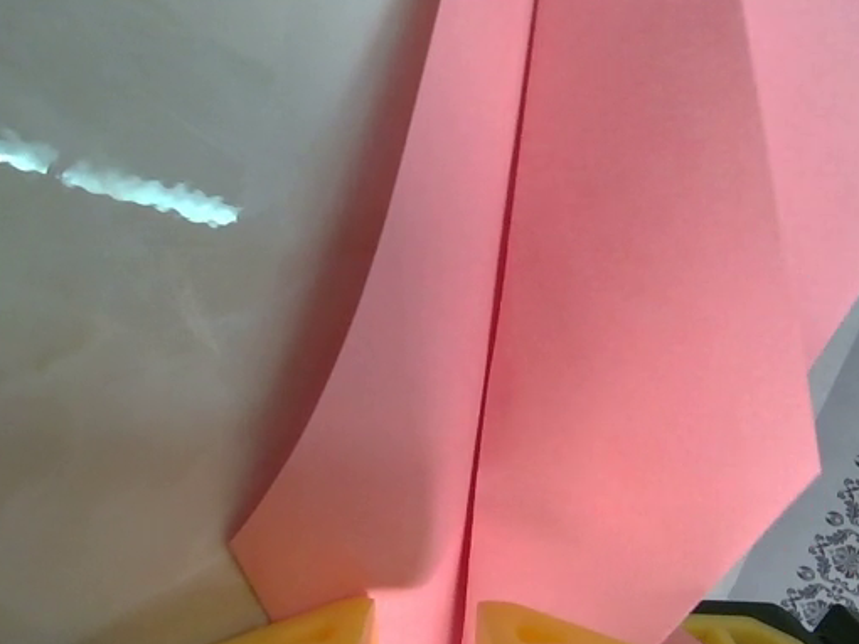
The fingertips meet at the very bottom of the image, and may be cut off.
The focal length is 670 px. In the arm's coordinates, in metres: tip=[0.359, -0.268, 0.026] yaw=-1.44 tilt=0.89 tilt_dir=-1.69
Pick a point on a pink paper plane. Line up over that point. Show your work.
Pink paper plane: at (617, 317)
Going straight down, the gripper lands at: (420, 624)
Error right in the image: about 0.030 m
Error up in the image: about 0.040 m
Image right, in the arm's axes = (cos(yaw), sin(yaw)) = (cos(-1.44), sin(-1.44)) = (0.130, -0.991)
Image up, in the arm's axes = (-sin(yaw), cos(yaw)) = (0.991, 0.130)
Move = error right * image right + error up * image up = 0.030 * (0.130, -0.991) + 0.040 * (0.991, 0.130) = (0.044, -0.025) m
New position = tip + move = (0.359, -0.268) + (0.044, -0.025) = (0.403, -0.293) m
Distance to move = sqrt(0.044^2 + (-0.025)^2) = 0.051 m
Already lined up (within 0.02 m)? 0.051 >= 0.02, so no
